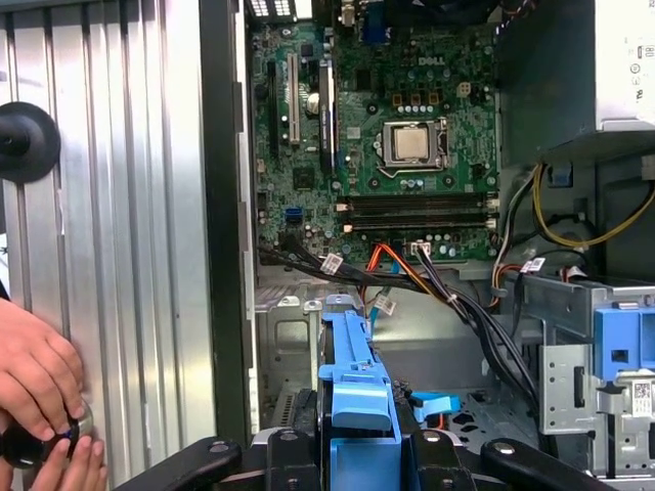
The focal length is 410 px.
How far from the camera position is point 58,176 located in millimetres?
425

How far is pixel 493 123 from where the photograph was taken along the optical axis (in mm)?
408

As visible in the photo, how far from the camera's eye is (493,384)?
42.9 cm

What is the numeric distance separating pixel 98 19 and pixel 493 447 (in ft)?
1.686

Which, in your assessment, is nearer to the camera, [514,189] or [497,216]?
[497,216]

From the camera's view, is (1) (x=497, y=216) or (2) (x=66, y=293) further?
(2) (x=66, y=293)

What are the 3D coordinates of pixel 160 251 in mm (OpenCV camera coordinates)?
(-178, 1, 428)

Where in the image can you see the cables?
[461,301]

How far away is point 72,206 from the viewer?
426 mm

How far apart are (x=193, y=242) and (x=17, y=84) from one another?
0.249 meters

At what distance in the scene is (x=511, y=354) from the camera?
0.325 meters

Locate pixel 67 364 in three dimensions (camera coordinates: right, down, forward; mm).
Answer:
(-268, 118, 411)

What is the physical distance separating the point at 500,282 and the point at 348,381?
0.307 metres

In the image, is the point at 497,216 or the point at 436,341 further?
the point at 436,341

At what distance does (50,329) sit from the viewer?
0.418 m

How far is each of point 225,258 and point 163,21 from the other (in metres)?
0.314

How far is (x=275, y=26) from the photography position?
0.403 m

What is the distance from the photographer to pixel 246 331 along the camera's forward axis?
260 millimetres
